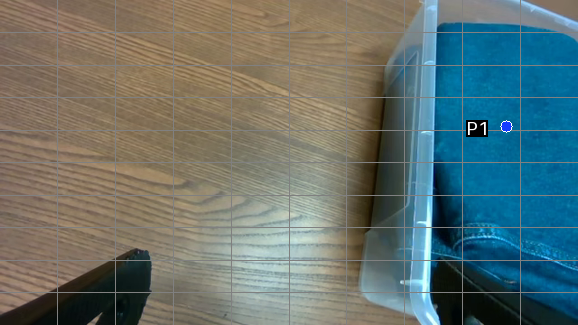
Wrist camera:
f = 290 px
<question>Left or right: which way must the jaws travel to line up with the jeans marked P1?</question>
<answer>right</answer>
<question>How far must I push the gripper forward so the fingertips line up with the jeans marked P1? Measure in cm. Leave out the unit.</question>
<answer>20.7</answer>
